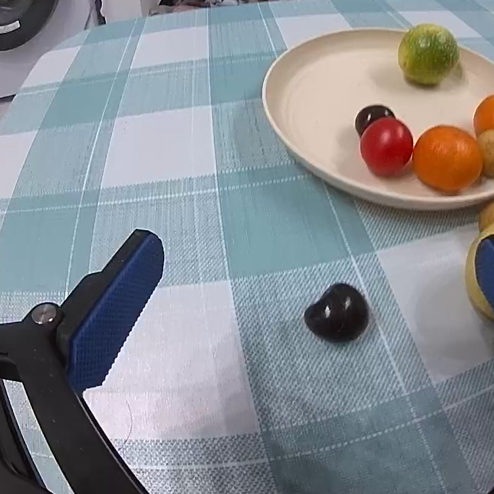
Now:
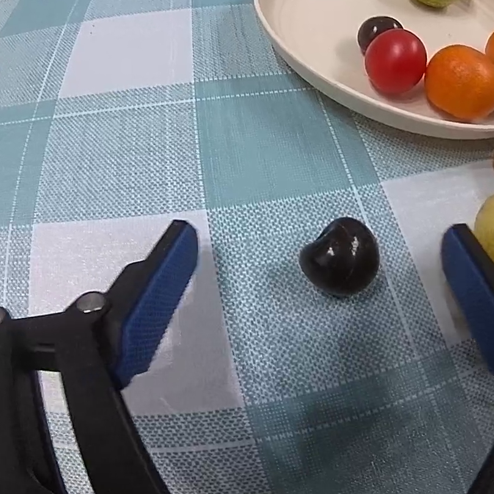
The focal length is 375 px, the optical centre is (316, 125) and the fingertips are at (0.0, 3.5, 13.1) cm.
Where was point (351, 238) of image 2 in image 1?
[344, 298]
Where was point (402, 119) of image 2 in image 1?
[392, 199]
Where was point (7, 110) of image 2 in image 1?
[56, 197]
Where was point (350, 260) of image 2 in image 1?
[342, 315]
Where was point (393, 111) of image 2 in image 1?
[383, 193]
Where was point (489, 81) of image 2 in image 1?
[468, 156]
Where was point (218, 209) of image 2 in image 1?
[239, 279]
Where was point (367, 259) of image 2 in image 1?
[357, 314]
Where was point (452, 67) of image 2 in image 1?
[433, 147]
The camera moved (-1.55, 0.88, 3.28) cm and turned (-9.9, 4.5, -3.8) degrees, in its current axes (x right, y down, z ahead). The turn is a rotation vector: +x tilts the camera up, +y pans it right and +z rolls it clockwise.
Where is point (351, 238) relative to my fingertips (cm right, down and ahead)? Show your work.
Same point in image 1: (344, 298)
Lens distortion: noticeable, but triangulation still works here
Corrected for the turn = (344, 298) rotated by (9.9, -4.5, 3.8) degrees = (305, 225)
Parallax in x = 305 - 351 = -46 px
Pixels from centre = 305 - 316 = -11 px
Depth = (focal length × move right - pixels from centre × move ahead) / parallax = (375 × (-1.55) - (-11) × 3.28) / (-46) = (-581.25 - (-36.08)) / (-46) = -545.17 / (-46) = 11.9 cm
Right of the camera ≈ 1.2 cm
Down from the camera ≈ 3.7 cm
From the fingertips = (right, down, depth) - fingertips = (1.2, 3.7, 11.9) - (0.0, 3.5, 13.1) = (1.2, 0.2, -1.2) cm
Between the fingers? yes
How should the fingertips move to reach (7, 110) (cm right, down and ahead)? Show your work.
Same point in image 1: (56, 197)
Lens distortion: too large to triangulate
Depth ≈ 14.9 cm
Right of the camera ≈ -16.5 cm
Down from the camera ≈ -0.8 cm
From the fingertips = (right, down, depth) - fingertips = (-16.5, -0.8, 14.9) - (0.0, 3.5, 13.1) = (-16.5, -4.3, 1.8) cm
Between the fingers? no
